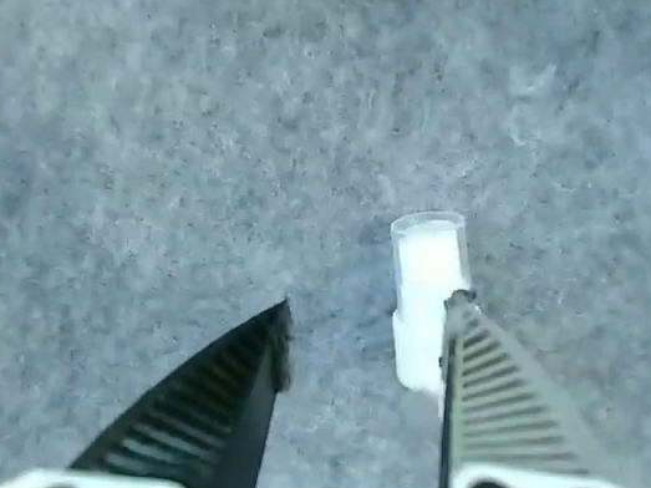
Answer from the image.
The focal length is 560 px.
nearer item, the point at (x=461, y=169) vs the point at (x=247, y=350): point at (x=247, y=350)
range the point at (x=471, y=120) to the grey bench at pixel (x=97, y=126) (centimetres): 9.6
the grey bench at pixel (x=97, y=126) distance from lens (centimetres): 14.9
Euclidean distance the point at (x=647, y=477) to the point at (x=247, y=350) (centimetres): 12.2
